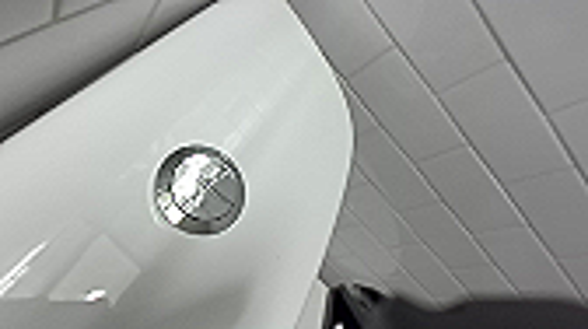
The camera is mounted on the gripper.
Relative to the camera, the flush button sits at a depth of 20.7 cm.
The flush button measures 5.8 cm across.
The depth of the white ceramic toilet is 24.9 cm.
